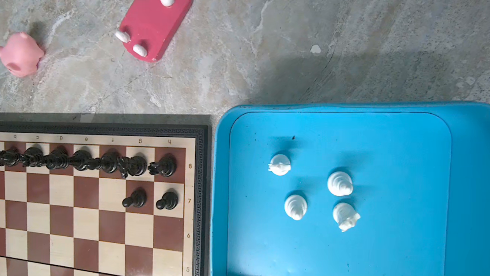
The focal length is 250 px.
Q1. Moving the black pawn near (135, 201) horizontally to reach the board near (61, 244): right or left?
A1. left

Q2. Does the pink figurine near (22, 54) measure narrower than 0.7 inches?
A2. No.

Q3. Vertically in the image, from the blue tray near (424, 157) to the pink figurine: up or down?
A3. up

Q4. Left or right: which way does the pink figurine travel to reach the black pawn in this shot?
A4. right

